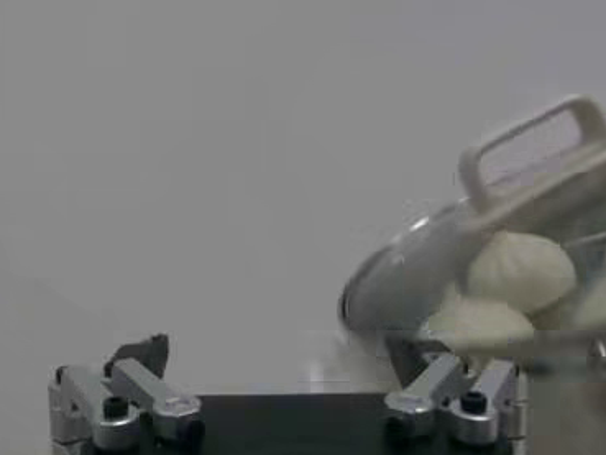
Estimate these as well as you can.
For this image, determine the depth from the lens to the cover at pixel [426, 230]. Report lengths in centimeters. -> Depth: 43.7 cm.
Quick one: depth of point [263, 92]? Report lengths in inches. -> Maybe 23.3 in.
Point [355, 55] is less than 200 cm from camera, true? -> Yes
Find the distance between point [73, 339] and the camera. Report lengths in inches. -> That's 22.6 in.
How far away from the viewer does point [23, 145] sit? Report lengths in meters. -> Point [23, 145] sits about 0.549 m away.
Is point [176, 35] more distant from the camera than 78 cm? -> No
